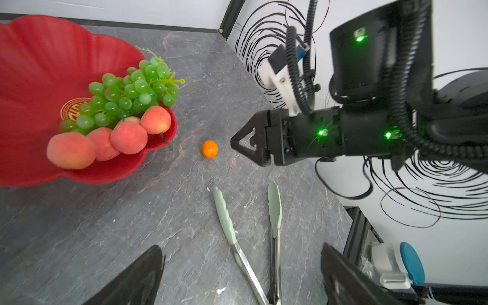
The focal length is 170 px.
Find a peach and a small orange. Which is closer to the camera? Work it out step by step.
Peach: pixel (70, 151), depth: about 19.3 cm
Small orange: pixel (209, 147), depth: about 33.1 cm
Comparison: 19.3 < 33.1
Closer: peach
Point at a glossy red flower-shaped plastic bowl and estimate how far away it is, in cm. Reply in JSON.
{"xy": [55, 57], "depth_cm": 26.0}
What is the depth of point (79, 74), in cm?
28.2
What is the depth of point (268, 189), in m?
0.388
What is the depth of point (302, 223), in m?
0.406
